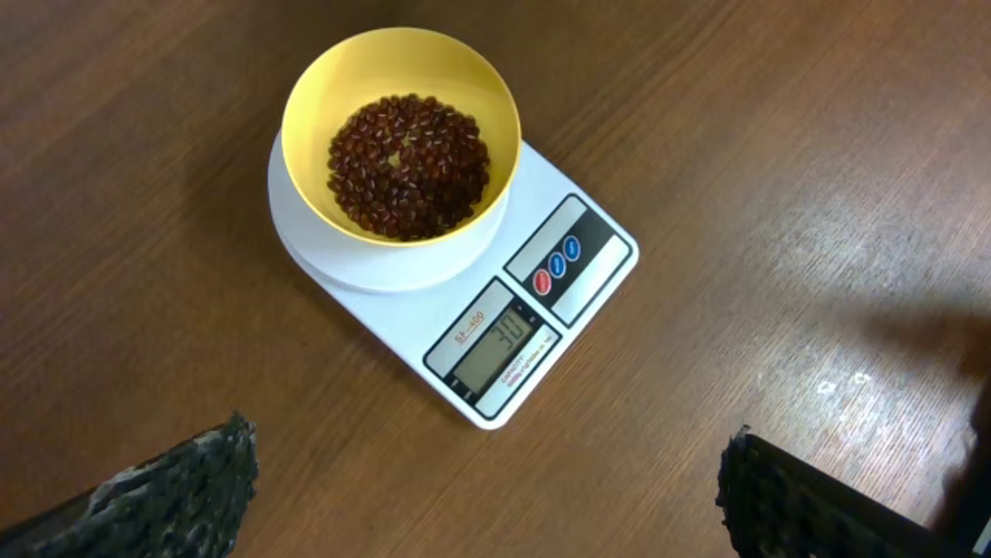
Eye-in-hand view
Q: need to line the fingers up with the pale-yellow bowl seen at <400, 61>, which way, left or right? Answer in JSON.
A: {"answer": "left"}
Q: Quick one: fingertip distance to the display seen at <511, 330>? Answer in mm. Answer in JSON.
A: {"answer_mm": 210}
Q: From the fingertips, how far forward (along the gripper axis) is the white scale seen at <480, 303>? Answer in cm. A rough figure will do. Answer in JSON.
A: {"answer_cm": 20}
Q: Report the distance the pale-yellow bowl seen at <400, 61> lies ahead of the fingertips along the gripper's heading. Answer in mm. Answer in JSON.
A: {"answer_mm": 236}
